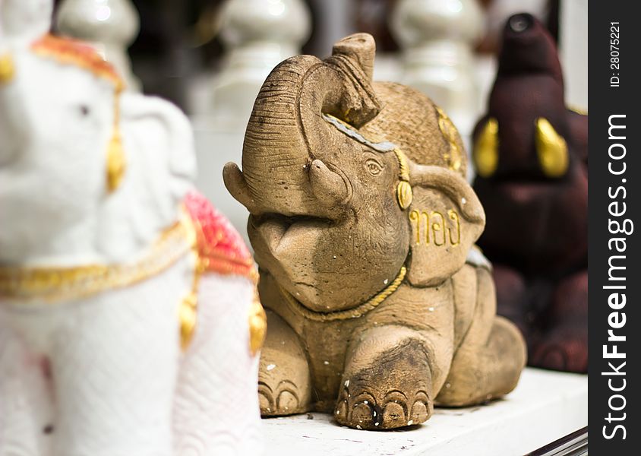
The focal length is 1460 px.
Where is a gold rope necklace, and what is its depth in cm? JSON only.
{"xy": [348, 311], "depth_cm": 121.7}
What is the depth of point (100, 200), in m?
0.920
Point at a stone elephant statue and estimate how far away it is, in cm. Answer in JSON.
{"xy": [366, 249], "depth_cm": 118.0}
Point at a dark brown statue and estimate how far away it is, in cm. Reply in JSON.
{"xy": [537, 197], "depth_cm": 151.3}
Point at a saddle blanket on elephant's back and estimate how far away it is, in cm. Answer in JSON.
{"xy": [218, 239], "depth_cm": 100.9}
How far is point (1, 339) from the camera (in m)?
0.940
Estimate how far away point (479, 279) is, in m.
1.317
